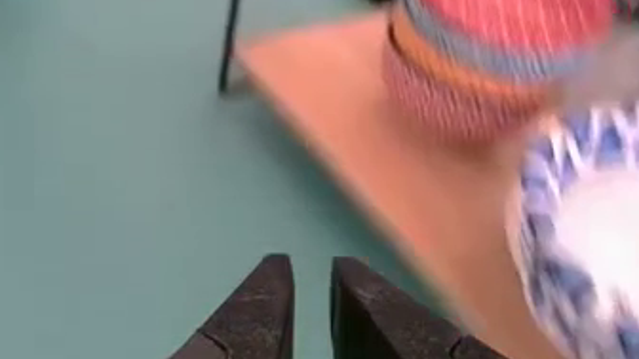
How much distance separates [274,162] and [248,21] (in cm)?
18.2

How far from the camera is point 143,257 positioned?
0.37m

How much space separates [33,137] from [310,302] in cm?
21.9

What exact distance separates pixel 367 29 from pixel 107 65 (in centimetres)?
21.5

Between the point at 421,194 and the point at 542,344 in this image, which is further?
the point at 421,194

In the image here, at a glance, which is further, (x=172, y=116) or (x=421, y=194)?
(x=172, y=116)

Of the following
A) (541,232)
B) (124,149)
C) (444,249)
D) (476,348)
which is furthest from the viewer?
(124,149)

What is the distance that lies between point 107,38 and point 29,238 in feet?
0.70

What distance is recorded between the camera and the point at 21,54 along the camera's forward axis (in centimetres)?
46.2

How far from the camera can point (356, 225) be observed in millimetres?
432

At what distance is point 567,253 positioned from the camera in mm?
299

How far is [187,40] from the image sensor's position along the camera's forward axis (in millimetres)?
528

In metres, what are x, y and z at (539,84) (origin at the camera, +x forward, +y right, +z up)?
(0.373, 0.126, 0.055)

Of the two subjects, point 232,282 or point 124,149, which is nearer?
point 232,282

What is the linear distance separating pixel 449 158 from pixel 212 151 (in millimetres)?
166

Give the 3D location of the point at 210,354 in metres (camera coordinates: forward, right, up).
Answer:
(0.069, -0.012, -0.020)

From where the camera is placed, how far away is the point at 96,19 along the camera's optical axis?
51.7cm

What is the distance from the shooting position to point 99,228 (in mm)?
373

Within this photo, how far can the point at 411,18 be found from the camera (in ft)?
1.25

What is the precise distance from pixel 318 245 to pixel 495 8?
0.587ft

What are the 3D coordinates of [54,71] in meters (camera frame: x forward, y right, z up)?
(0.458, -0.204, 0.083)

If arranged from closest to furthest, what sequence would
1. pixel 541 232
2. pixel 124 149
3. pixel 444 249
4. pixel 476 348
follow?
pixel 476 348 → pixel 541 232 → pixel 444 249 → pixel 124 149

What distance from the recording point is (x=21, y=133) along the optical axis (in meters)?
0.41
